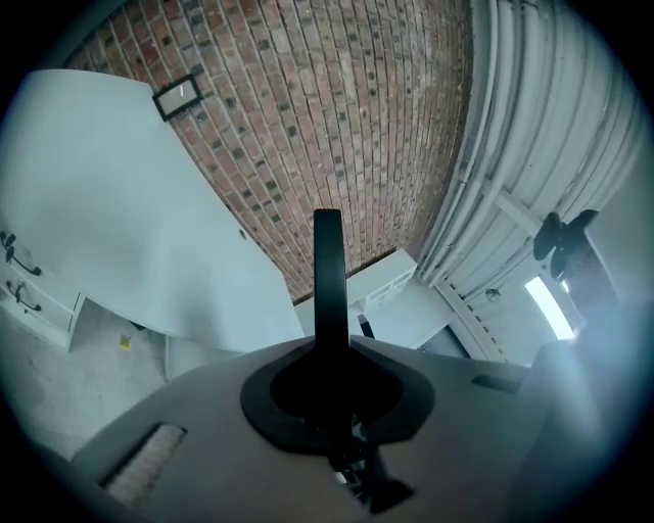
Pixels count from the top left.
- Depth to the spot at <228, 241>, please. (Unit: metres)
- 0.410 m
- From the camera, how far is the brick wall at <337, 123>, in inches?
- 18.4 in
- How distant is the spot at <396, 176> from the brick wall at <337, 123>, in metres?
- 0.500 m
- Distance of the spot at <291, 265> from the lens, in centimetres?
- 107.3 cm
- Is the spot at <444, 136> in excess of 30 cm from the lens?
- Yes
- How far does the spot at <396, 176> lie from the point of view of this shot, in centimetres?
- 80.9 cm
